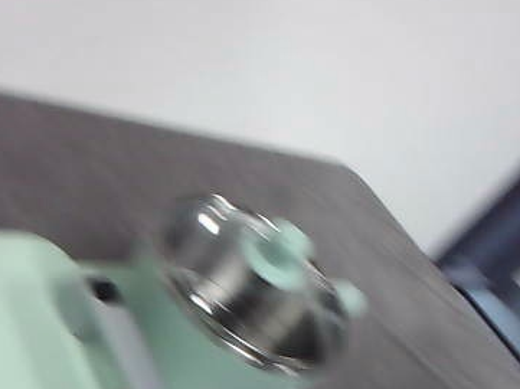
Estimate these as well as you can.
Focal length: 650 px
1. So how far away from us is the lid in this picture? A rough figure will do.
447 mm
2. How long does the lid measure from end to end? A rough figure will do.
154 mm
